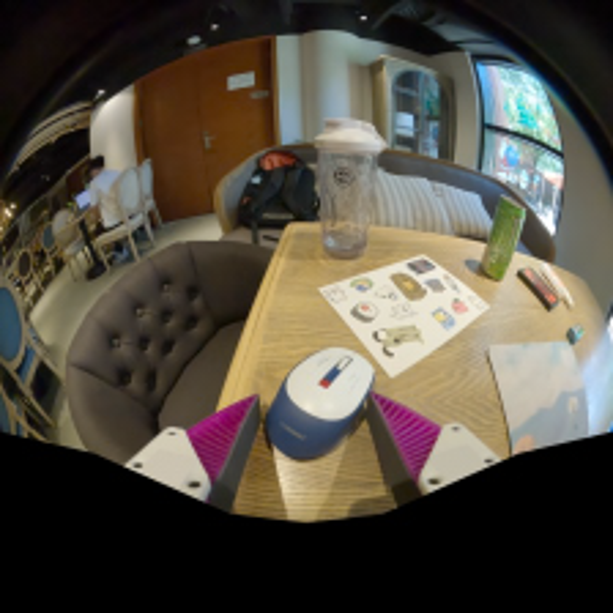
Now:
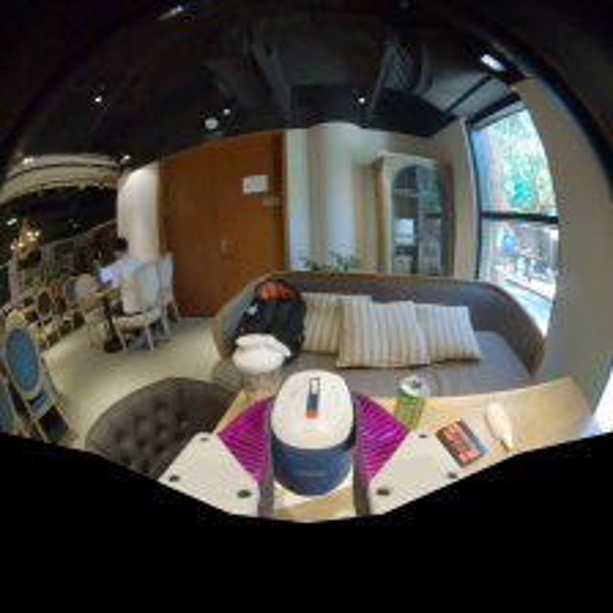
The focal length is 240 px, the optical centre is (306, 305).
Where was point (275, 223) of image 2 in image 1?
[263, 113]
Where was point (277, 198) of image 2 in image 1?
[266, 91]
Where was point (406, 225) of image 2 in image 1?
[406, 119]
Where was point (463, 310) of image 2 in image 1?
[476, 197]
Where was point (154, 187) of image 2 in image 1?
[129, 106]
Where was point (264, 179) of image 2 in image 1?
[251, 75]
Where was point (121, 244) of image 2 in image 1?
[97, 162]
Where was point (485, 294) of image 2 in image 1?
[495, 188]
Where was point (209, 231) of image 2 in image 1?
[190, 130]
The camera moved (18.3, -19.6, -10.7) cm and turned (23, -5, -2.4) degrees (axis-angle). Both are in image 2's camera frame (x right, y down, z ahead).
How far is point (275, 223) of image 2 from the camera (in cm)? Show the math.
Match in image 1: (263, 113)
Lens distortion: too large to triangulate
Depth ≈ 286.3 cm
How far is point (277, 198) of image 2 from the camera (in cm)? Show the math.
Match in image 1: (266, 91)
Lens distortion: too large to triangulate
Depth ≈ 276.9 cm
